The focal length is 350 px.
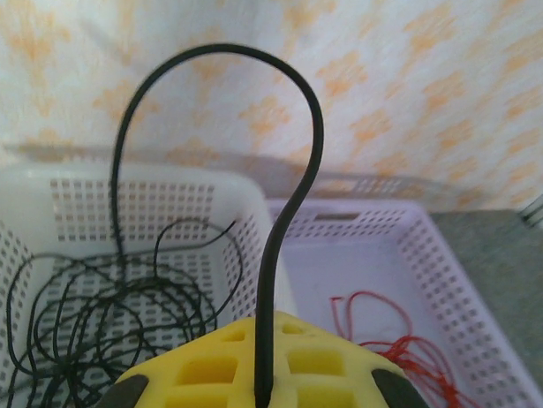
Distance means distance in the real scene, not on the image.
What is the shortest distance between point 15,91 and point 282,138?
265mm

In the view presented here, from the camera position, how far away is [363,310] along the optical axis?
444 mm

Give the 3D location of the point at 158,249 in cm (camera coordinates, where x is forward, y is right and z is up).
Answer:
(38.8, -12.7, -5.1)

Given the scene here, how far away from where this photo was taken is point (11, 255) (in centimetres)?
30.9

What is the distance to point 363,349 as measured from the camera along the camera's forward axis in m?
0.07

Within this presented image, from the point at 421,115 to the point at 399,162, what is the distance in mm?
85

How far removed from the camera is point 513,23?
0.37 metres

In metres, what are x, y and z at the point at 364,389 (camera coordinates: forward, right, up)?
(0.058, 0.016, -0.031)

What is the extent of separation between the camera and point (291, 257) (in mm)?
464

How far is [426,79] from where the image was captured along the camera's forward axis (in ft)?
1.30

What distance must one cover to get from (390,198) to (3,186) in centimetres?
51.2

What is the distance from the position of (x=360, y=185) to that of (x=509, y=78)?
0.23 metres

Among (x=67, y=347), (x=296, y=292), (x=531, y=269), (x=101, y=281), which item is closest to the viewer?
(x=67, y=347)

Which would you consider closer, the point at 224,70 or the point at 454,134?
the point at 224,70

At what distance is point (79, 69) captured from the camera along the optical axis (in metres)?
0.29

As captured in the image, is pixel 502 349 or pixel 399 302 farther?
pixel 399 302

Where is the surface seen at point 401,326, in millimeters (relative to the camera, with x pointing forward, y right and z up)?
(445, 166, -156)

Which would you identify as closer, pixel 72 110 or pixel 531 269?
pixel 72 110

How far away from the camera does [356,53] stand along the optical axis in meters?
0.35

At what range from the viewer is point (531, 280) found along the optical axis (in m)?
0.58

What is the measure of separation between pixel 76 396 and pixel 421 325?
39.6 centimetres

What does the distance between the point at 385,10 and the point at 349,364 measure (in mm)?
342

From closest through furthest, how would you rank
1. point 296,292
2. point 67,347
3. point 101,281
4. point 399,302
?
point 67,347, point 101,281, point 296,292, point 399,302
